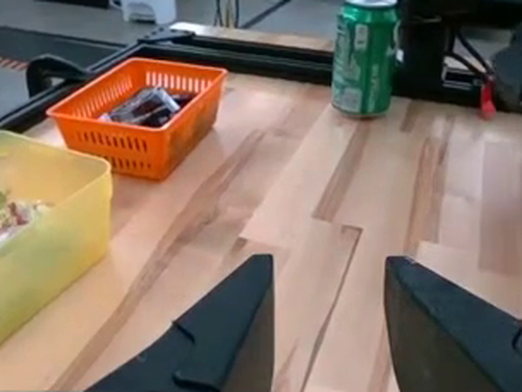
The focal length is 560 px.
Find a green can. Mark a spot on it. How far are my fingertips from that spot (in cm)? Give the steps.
Where the fingertips would meet: pixel (332, 280), depth ≈ 11.0 cm
Green can: pixel (358, 88), depth ≈ 58.9 cm
Ahead = object depth − fingertip depth = 58.9 − 11.0 = 47.9 cm
Right of the fingertips ≈ 7.1 cm
Down from the fingertips ≈ -11.8 cm
Total distance = √(ahead² + right² + down²) = √(47.9² + 7.1² + (-11.8)²) = 49.8 cm
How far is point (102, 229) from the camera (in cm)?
38.8
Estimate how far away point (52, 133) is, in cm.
56.4
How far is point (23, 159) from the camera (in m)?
0.418
